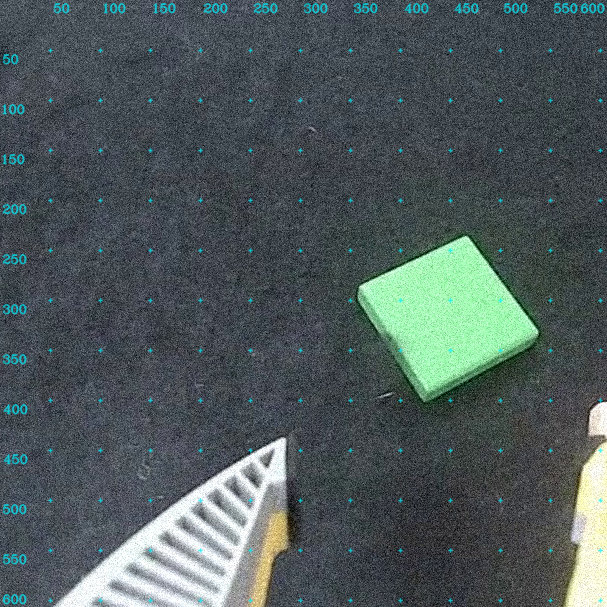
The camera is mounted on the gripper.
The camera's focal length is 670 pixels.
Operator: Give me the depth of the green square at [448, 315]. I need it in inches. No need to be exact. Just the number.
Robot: 7
